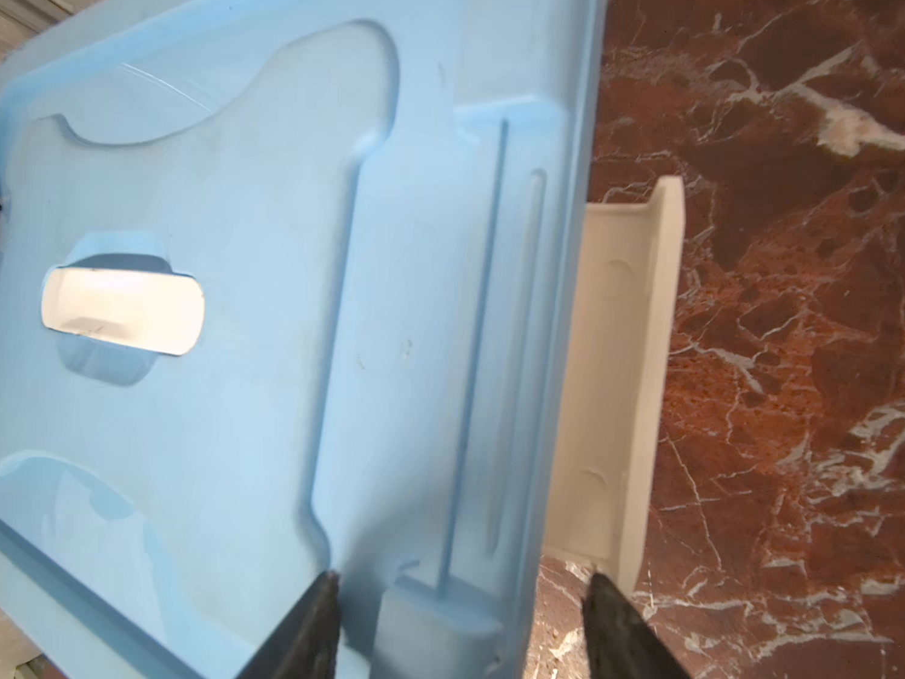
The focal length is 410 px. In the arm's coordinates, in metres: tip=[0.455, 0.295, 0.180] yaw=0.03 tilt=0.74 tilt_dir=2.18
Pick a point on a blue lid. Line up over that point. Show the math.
Blue lid: at (324, 151)
Spot straight below the gripper: (452, 591)
Gap right in the picture ≈ -0.034 m
Gap up in the picture ≈ 0.107 m
Picture right, in the arm's axes = (cos(yaw), sin(yaw)) = (cos(0.03), sin(0.03)) = (1.000, 0.030)
Picture up, in the arm's axes = (-sin(yaw), cos(yaw)) = (-0.030, 1.000)
Move = gap right × picture right + gap up × picture up = -0.034 × (1.000, 0.030) + 0.107 × (-0.030, 1.000) = (-0.037, 0.106) m
New position = tip + move = (0.455, 0.295) + (-0.037, 0.106) = (0.418, 0.401) m
Distance to move = √((-0.037)² + 0.106²) = 0.112 m
Lined up before moving (within 0.02 m)? 0.112 ≥ 0.02, so no
